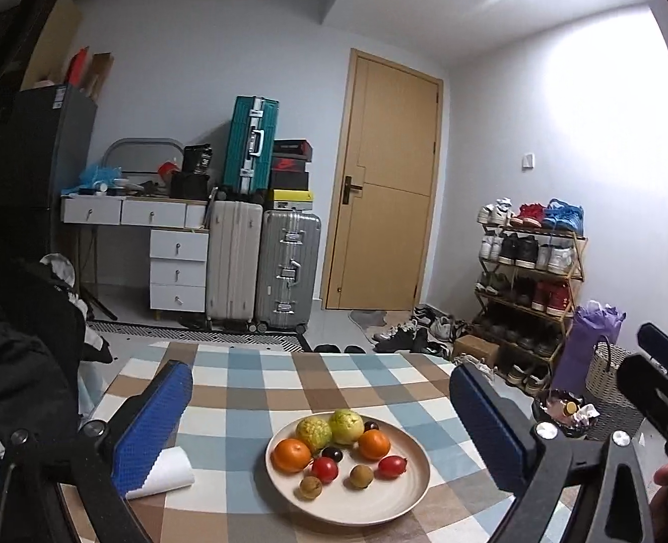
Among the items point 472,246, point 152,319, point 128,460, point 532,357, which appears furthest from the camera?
point 472,246

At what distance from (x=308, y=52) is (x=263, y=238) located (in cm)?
207.3

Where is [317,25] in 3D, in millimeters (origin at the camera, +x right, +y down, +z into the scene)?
(-149, -2669, 2592)

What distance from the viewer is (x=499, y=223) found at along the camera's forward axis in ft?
6.491

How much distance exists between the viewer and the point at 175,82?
228.6cm

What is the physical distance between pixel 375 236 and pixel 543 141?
6.506ft

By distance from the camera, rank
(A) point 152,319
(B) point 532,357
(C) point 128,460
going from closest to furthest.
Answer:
(C) point 128,460 < (B) point 532,357 < (A) point 152,319

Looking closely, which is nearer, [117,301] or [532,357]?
[532,357]

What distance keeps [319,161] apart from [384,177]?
2.359 ft

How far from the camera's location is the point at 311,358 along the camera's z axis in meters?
0.754

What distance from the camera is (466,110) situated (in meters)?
2.983

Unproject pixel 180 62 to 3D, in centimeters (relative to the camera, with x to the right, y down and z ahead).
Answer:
(-147.3, -205.8, 224.7)

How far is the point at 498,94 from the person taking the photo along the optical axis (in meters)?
2.483

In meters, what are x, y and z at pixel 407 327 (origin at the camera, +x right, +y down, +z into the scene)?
(0.668, 0.506, 2.717)

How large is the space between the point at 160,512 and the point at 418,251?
11.397ft

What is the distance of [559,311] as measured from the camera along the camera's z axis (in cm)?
150.0

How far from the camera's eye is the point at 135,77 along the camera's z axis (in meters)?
2.121

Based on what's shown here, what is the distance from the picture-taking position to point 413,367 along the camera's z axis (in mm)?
764

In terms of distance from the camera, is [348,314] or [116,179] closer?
[116,179]

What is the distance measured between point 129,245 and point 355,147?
2422 millimetres

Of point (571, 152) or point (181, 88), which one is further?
point (181, 88)

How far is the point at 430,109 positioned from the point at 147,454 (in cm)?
387.4

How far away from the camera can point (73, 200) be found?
166.0 cm
